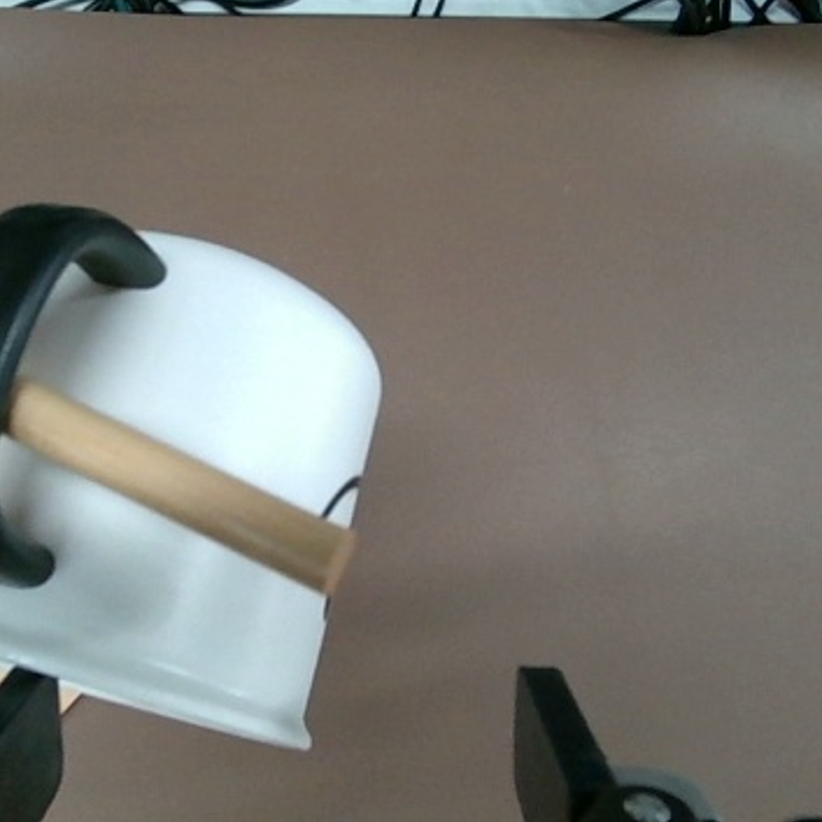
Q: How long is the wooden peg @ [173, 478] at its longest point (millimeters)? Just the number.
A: 54
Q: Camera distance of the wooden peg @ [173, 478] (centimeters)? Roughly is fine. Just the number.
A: 13
